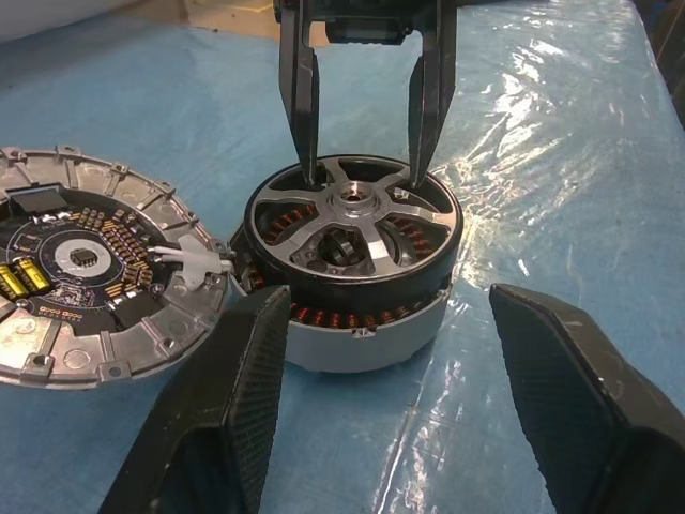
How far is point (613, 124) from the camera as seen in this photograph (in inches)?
12.92

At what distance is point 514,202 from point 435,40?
0.129 metres

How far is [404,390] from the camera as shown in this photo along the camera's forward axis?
0.540 ft

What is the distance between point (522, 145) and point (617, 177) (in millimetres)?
66

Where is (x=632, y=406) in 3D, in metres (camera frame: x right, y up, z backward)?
(0.042, -0.021, -0.060)

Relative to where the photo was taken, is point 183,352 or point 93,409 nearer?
point 183,352

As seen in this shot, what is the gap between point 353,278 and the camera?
0.458 ft

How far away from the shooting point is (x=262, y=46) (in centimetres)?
50.0

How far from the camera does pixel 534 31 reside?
51.8 centimetres

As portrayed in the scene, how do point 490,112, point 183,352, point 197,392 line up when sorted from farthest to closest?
point 490,112
point 183,352
point 197,392

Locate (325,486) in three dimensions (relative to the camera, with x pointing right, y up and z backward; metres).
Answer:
(-0.007, -0.076, -0.140)

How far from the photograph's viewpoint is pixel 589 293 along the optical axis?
7.88 inches

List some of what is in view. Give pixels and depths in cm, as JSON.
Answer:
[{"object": "motor housing", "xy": [364, 333], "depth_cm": 14.2}]

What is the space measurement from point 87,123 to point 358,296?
34.7 centimetres

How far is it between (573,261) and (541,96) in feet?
0.729

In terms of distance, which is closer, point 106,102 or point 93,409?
point 93,409

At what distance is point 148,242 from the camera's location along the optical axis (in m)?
0.152

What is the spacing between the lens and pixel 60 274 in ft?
0.434
